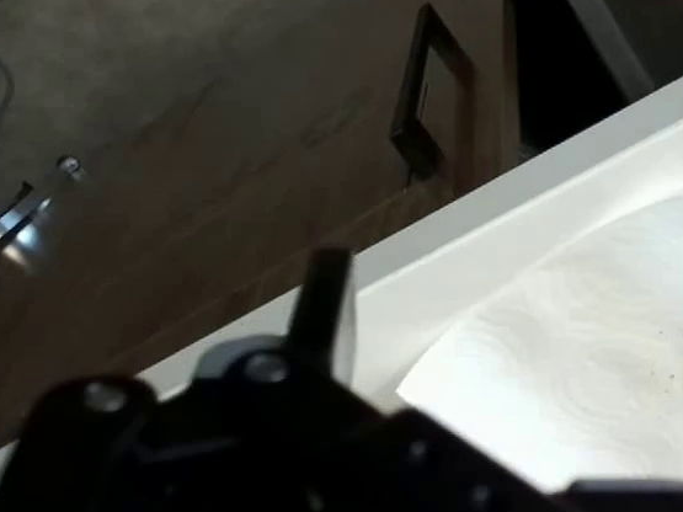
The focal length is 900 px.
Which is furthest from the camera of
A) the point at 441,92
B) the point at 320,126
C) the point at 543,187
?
the point at 320,126

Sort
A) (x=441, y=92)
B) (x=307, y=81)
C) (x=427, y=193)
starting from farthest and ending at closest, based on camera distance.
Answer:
(x=307, y=81) → (x=441, y=92) → (x=427, y=193)

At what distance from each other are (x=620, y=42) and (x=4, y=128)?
1007 millimetres

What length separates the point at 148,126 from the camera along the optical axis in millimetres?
1261

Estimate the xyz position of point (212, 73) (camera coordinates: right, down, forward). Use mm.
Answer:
(-181, -259, 1284)

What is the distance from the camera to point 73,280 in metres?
0.853

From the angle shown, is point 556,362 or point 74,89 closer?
point 556,362

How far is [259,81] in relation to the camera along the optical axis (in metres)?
1.020

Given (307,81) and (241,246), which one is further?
(307,81)

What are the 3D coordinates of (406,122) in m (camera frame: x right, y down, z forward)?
(0.037, -0.076, 0.507)

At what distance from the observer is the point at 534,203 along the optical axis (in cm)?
39.6

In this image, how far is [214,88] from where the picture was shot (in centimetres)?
116.7

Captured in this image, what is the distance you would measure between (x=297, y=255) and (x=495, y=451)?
6.42 inches

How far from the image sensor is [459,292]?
43.0cm

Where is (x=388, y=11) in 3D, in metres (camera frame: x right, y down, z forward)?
(0.047, -0.245, 0.890)

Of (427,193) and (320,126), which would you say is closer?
(427,193)

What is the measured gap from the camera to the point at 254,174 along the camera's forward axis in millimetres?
736

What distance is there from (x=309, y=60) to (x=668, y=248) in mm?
610

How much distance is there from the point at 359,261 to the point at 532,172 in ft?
0.332

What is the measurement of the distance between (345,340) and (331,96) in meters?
0.650

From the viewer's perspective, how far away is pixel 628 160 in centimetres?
37.7

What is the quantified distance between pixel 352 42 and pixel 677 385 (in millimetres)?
535

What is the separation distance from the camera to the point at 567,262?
0.410 m
